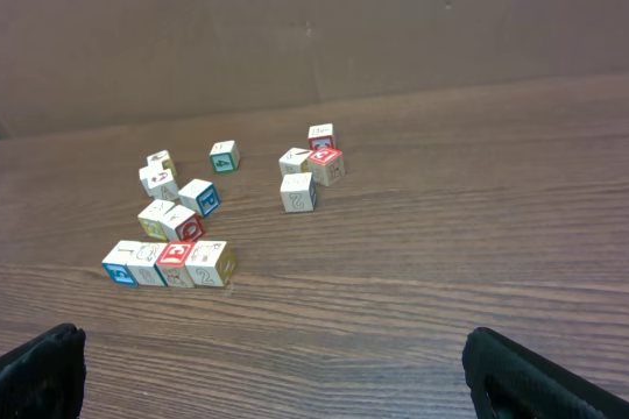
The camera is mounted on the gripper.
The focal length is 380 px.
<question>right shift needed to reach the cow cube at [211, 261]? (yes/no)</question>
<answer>no</answer>
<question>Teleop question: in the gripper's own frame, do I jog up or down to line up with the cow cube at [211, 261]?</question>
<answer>down</answer>
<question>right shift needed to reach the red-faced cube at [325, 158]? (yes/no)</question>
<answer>yes</answer>
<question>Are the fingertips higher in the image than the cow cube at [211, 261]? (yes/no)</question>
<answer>no</answer>
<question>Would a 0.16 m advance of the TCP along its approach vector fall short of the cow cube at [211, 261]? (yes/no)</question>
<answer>yes</answer>
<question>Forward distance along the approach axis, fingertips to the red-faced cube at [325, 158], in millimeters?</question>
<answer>328 mm</answer>
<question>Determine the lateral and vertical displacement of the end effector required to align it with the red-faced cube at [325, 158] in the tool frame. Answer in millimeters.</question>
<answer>right by 43 mm, then down by 52 mm</answer>
